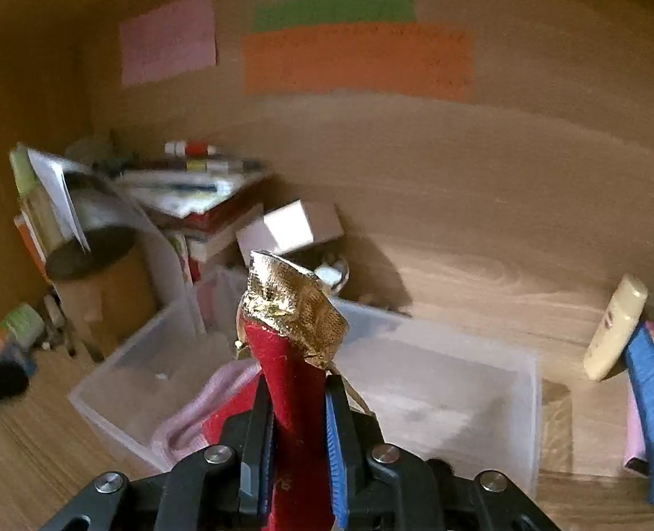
depth at point x=105, y=46 (centimeters)	31.8
distance from point x=432, y=252 to point x=444, y=114 (centimeters)	12.8
dist point x=420, y=77 to point x=105, y=46 (centimeters)	37.9
